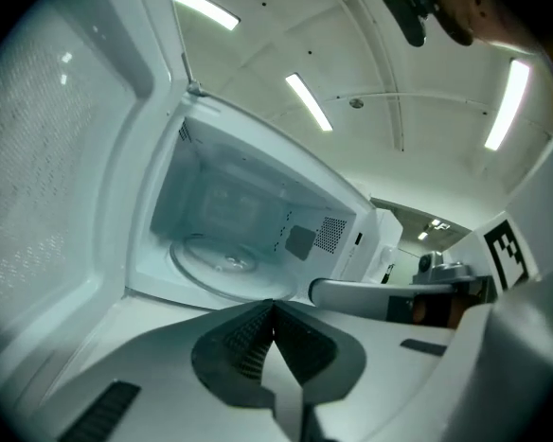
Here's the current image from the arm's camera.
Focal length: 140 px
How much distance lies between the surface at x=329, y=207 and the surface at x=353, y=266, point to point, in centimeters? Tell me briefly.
The Euclidean distance from the surface at x=329, y=207 to the surface at x=353, y=266 measures 12.2 cm.

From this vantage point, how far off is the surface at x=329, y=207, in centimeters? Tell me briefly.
The distance from the camera to the surface at x=329, y=207 is 27.2 cm.

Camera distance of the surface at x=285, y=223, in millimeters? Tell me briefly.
In camera coordinates, the surface at x=285, y=223 has a depth of 428 mm.

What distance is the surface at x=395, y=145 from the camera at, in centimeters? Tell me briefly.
Measured from the camera, the surface at x=395, y=145 is 223.8 cm away.

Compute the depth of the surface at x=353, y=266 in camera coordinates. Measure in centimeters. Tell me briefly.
The surface at x=353, y=266 lies at roughly 24.2 cm from the camera.

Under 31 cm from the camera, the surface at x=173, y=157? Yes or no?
Yes.

